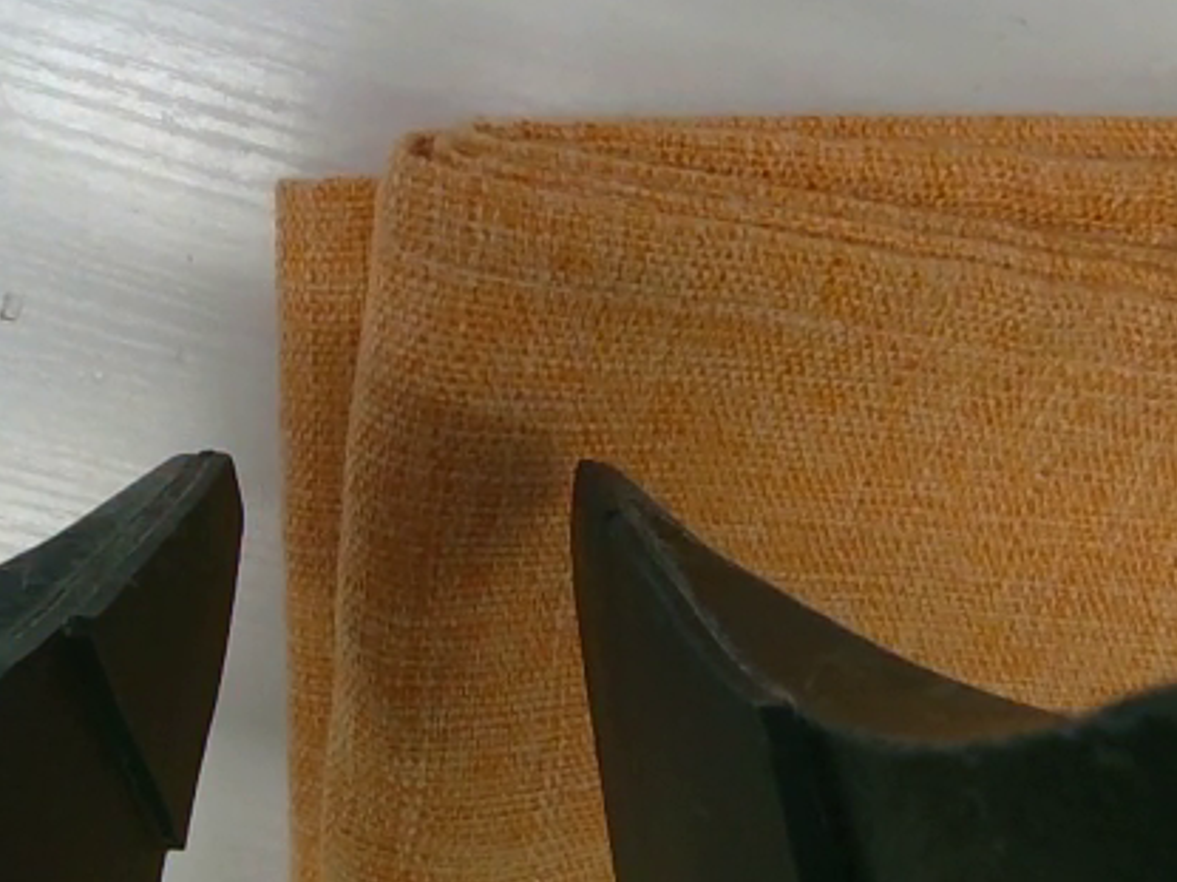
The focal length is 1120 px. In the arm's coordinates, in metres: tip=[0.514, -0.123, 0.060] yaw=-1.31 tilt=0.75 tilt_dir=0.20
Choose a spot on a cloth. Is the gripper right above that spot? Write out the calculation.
Cloth: at (974, 378)
Where the gripper would land: (389, 454)
Error right in the picture ≈ 0.089 m
Error up in the picture ≈ 0.010 m
Picture right, in the arm's axes = (cos(yaw), sin(yaw)) = (cos(-1.31), sin(-1.31)) = (0.258, -0.966)
Picture up, in the arm's axes = (-sin(yaw), cos(yaw)) = (0.966, 0.258)
Move = error right * picture right + error up * picture up = 0.089 * (0.258, -0.966) + 0.010 * (0.966, 0.258) = (0.033, -0.083) m
Target = tip + move = (0.514, -0.123) + (0.033, -0.083) = (0.547, -0.206) m
Distance to move = sqrt(0.033^2 + (-0.083)^2) = 0.089 m
Lined up (within 0.02 m)? 0.089 >= 0.02, so no
